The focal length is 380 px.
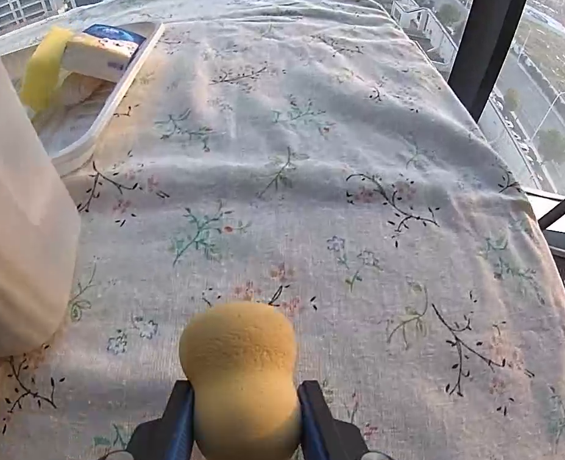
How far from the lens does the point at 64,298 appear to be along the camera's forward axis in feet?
0.484

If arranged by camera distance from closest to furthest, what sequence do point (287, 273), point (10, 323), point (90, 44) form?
point (10, 323) < point (287, 273) < point (90, 44)

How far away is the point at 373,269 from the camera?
176mm

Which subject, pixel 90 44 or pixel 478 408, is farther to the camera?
pixel 90 44

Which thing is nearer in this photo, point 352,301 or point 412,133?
point 352,301

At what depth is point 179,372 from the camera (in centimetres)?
14.0

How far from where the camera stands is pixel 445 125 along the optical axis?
0.800 ft

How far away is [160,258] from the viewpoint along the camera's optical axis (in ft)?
0.570

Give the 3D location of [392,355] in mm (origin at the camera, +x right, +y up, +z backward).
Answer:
(48, -52, -150)

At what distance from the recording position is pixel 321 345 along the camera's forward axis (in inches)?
5.97

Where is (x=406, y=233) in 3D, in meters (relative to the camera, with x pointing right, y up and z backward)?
(0.065, 0.000, -0.190)

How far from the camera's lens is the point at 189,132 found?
0.755ft

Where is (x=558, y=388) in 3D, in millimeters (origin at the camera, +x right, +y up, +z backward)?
(146, -72, -141)

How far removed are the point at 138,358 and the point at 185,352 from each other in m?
0.050

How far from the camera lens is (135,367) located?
140mm

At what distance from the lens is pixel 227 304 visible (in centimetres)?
11.3

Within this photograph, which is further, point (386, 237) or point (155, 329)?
point (386, 237)

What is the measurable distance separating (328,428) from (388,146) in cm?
18.9

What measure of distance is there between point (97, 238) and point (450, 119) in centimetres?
24.7

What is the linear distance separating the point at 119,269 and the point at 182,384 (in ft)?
0.285

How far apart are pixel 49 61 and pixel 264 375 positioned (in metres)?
0.265

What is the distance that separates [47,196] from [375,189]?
16.6 centimetres

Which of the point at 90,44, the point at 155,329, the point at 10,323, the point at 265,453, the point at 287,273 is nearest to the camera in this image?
the point at 265,453
